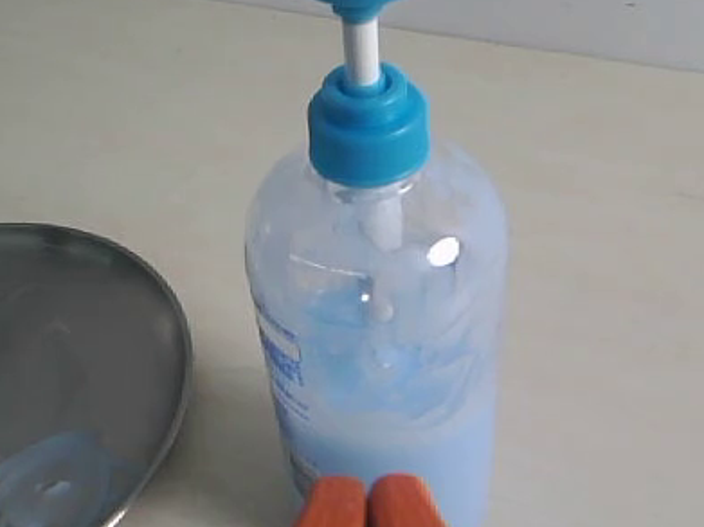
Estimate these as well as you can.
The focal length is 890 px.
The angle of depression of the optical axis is 45 degrees.
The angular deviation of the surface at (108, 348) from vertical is 80 degrees.
